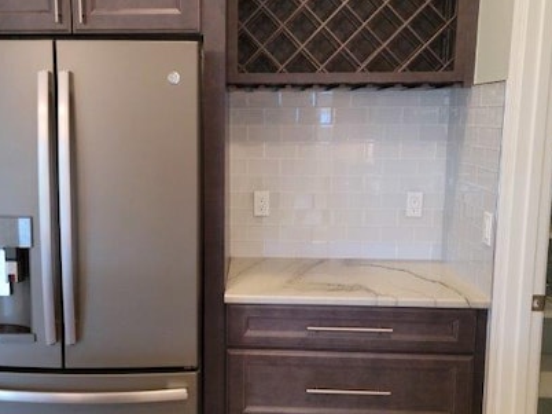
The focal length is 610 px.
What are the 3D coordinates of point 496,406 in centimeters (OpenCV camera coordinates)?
(72, 65, 206)

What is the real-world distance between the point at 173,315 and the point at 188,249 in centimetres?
22

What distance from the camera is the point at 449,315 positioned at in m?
2.12

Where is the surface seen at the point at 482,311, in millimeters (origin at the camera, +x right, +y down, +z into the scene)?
(693, 354, 2123)

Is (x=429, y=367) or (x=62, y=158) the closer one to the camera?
(x=62, y=158)

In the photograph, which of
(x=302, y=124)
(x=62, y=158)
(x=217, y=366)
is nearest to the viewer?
(x=62, y=158)

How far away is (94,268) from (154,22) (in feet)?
2.72

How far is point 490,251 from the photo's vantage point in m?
2.08

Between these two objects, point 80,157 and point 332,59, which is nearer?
point 80,157

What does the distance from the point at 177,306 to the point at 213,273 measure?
0.66ft

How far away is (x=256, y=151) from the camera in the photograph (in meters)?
2.57

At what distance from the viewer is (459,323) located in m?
2.13

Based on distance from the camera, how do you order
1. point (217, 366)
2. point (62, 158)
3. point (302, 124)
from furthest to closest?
point (302, 124)
point (217, 366)
point (62, 158)

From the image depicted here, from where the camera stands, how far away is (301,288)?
2.19 meters

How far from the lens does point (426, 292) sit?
2172 mm

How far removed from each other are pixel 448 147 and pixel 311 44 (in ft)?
2.31

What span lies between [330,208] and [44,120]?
1.28m

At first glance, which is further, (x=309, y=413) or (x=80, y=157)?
(x=309, y=413)

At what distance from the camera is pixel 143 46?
1815 mm

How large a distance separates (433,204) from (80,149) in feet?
4.90

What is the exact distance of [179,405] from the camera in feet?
6.47

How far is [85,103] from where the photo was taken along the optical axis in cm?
181

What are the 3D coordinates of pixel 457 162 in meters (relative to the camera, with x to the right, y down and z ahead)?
(0.70, -0.17, 2.46)
